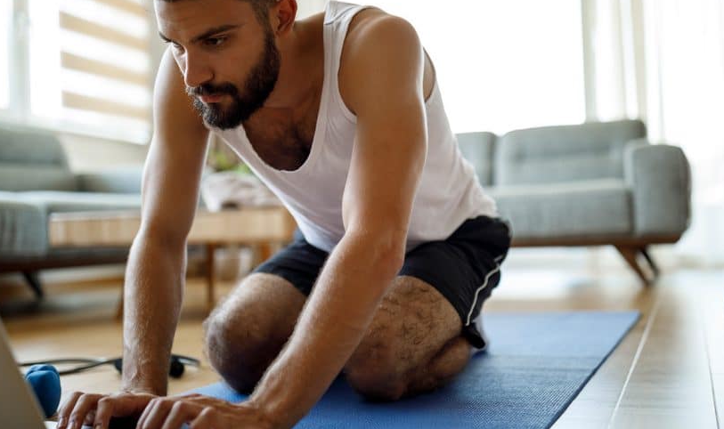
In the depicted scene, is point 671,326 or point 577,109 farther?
point 577,109

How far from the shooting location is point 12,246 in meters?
2.89

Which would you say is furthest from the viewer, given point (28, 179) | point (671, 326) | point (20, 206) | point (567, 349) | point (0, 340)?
point (28, 179)

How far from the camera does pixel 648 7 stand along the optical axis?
4.77 meters

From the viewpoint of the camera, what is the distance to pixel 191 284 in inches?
173

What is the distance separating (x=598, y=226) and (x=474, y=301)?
2.07 meters

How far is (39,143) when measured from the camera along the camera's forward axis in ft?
13.2

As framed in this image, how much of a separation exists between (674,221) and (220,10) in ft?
8.63

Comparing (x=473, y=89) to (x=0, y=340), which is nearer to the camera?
(x=0, y=340)

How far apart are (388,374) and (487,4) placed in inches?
174

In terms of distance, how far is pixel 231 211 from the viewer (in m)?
2.61

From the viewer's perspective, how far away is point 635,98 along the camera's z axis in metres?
4.78

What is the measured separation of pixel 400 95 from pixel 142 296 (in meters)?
0.48

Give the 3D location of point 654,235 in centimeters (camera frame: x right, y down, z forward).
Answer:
(120, 9, 329)

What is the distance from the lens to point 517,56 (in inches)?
202

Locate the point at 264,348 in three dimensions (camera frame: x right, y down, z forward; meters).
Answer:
(-0.17, 0.23, 1.40)

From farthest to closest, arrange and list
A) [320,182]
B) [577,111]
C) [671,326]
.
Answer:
1. [577,111]
2. [671,326]
3. [320,182]

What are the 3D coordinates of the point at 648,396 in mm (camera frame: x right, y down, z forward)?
(432, 275, 1210)

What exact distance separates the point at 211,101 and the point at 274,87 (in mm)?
136

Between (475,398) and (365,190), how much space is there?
0.45m

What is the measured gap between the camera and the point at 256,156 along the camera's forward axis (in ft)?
4.36

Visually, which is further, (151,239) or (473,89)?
(473,89)

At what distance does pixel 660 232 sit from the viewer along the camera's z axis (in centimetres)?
327
